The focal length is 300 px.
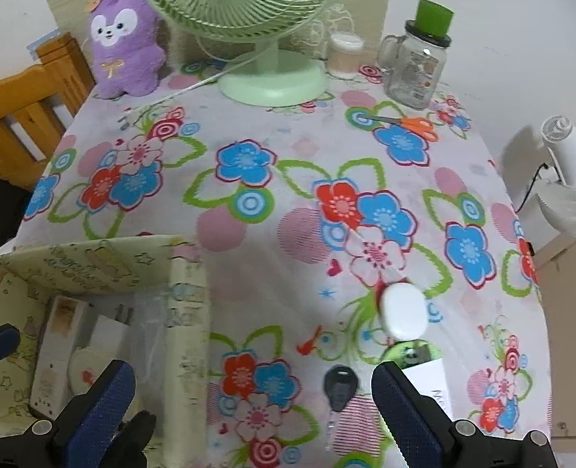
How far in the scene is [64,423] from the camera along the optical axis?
2.12 inches

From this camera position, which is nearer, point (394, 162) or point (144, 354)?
point (144, 354)

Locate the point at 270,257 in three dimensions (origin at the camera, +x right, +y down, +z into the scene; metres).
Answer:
(-0.017, 0.022, 0.291)

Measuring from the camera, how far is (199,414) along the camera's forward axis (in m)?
0.173

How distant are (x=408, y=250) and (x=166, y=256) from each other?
241mm

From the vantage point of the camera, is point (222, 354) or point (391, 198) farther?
point (391, 198)

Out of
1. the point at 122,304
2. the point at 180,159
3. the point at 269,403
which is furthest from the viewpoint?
the point at 180,159

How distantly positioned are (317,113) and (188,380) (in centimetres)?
38.0

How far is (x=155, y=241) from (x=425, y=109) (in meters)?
0.475

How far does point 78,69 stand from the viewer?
16.26 inches

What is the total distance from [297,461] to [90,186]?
1.316ft

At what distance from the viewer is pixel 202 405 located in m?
0.185

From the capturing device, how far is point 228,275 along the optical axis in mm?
279

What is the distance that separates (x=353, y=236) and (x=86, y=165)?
0.371m

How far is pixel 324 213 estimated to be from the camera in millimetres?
320

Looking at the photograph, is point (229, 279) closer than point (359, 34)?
Yes

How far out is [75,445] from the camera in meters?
0.049

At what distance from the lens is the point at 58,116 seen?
20.79 inches

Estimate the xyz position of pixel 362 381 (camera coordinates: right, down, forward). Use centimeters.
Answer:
(6.9, 12.6, 23.5)

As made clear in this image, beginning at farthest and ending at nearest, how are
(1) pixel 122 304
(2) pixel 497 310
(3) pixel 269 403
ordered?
1. (2) pixel 497 310
2. (1) pixel 122 304
3. (3) pixel 269 403

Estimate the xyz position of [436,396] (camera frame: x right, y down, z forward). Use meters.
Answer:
(0.127, 0.126, 0.199)

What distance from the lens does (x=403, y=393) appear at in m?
0.085

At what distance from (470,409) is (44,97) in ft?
2.850
